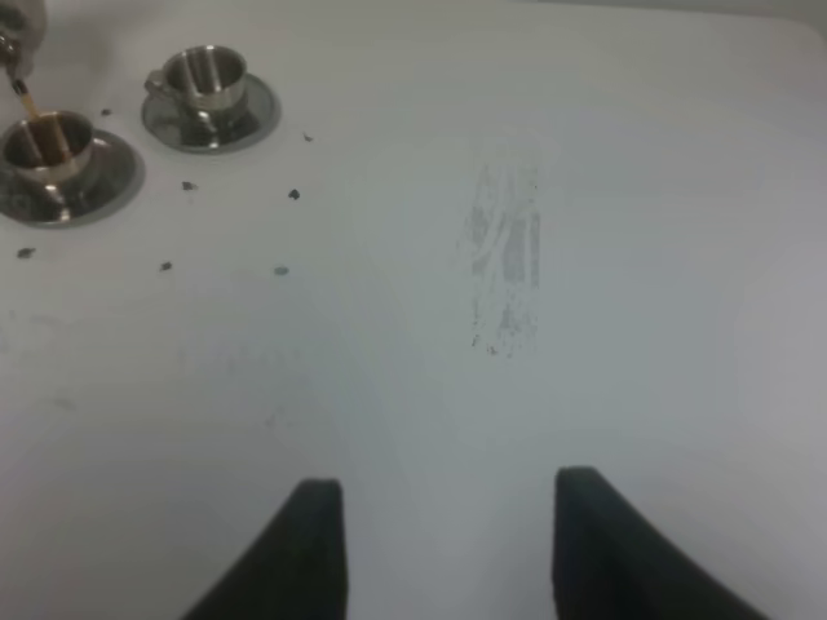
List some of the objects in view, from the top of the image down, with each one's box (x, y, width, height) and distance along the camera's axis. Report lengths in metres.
- metal cup: [145, 45, 102, 84]; 0.563 m
- metal saucer: [142, 75, 138, 79]; 0.560 m
- metal cup: [1, 111, 93, 89]; 0.511 m
- metal saucer: [0, 130, 143, 97]; 0.522 m

